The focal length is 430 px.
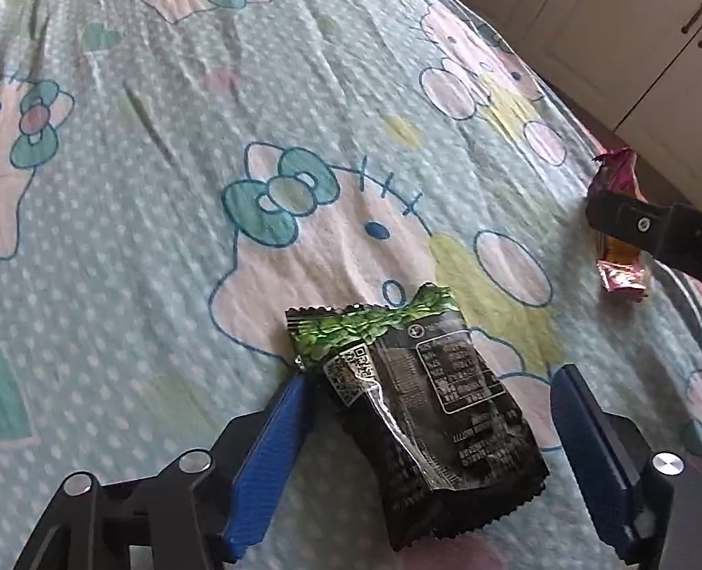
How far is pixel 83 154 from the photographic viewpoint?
13.5 centimetres

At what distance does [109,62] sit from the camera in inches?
6.16

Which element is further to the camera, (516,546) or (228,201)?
(228,201)

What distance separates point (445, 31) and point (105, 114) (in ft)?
0.622

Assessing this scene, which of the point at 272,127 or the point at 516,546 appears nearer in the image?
the point at 516,546

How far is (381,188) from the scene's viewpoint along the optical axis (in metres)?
0.157

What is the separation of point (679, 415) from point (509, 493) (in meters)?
0.111

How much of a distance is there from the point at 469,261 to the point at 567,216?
0.064 m

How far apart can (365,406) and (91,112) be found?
15.3 centimetres

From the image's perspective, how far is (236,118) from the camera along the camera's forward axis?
0.156m

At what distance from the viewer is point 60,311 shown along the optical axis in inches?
4.35

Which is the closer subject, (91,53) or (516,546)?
(516,546)

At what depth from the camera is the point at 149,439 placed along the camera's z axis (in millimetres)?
102

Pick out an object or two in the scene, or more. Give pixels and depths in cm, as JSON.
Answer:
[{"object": "cloth", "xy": [111, 122], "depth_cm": 14.3}, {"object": "black wrapper", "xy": [426, 417], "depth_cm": 10.2}]

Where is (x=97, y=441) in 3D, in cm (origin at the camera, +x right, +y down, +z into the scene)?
(-7.1, 4.2, 9.8)

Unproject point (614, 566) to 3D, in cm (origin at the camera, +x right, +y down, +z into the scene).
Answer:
(8.6, 10.1, 10.7)

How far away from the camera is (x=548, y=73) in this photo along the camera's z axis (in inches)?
45.26

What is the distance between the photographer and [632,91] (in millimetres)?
1000
